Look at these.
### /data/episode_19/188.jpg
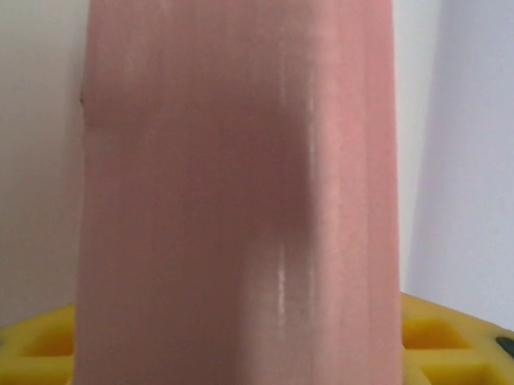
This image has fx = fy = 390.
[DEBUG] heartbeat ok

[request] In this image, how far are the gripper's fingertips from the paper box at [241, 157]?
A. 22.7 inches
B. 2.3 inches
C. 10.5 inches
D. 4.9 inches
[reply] B
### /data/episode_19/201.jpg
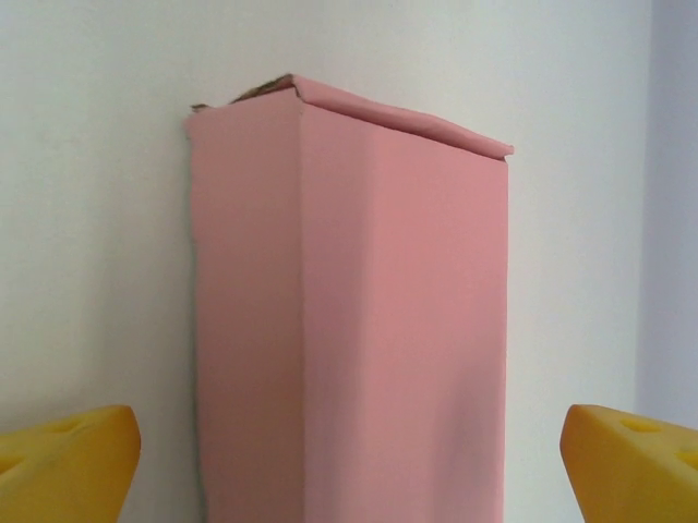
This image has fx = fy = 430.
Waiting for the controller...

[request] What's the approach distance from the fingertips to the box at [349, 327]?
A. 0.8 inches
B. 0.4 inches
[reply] B
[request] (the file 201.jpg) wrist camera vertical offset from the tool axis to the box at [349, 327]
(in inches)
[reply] 0.7 inches up
